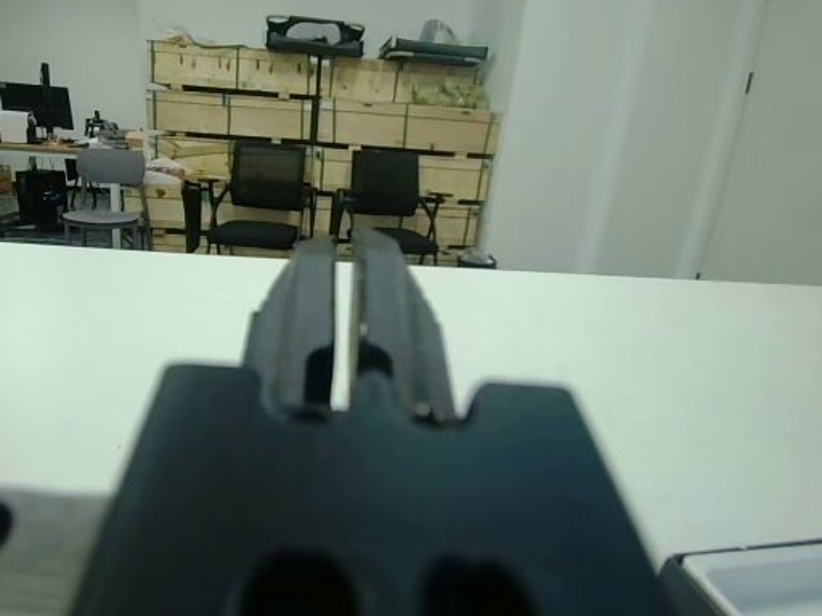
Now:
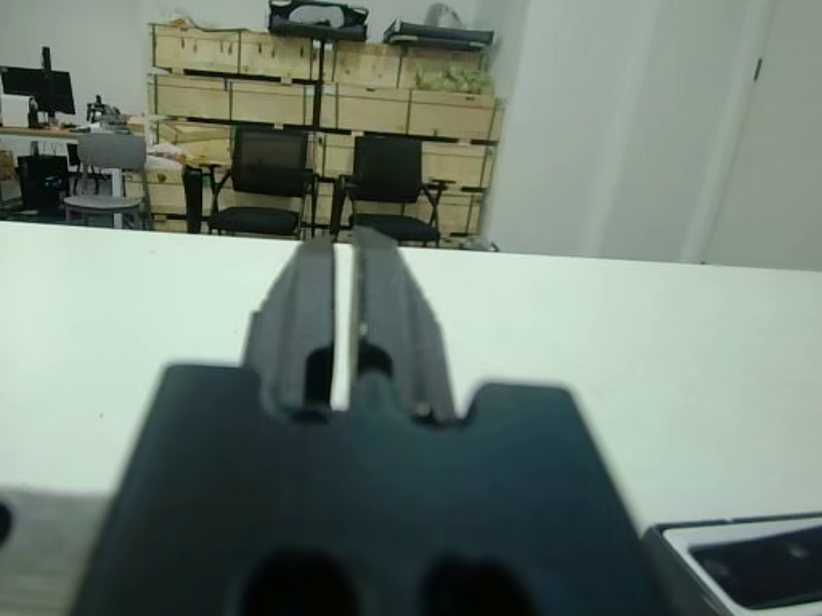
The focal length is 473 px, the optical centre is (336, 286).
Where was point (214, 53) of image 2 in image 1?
[212, 69]
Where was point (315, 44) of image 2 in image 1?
[312, 60]
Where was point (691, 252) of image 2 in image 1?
[686, 266]
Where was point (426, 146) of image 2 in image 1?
[423, 160]
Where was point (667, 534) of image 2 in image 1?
[686, 562]
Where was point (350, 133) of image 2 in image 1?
[348, 148]
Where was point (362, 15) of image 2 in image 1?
[358, 31]
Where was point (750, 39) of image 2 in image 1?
[741, 53]
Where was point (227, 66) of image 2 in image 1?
[225, 82]
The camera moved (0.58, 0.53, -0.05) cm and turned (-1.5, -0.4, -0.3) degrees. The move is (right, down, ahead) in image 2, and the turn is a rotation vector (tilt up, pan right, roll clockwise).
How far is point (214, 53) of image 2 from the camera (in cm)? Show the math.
Same point in image 1: (212, 69)
Lens distortion: small
Corrected for the turn = (212, 69) rotated by (1.5, 0.4, 0.3) degrees = (215, 54)
Parallax in x = 215 − 214 = 1 px, too small to triangulate
Depth by eye ≈ 286.3 cm
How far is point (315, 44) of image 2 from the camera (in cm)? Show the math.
Same point in image 1: (312, 60)
Lens distortion: small
Corrected for the turn = (312, 60) rotated by (1.5, 0.4, 0.3) degrees = (316, 45)
Parallax in x = 316 − 315 = 1 px, too small to triangulate
Depth by eye ≈ 280.5 cm
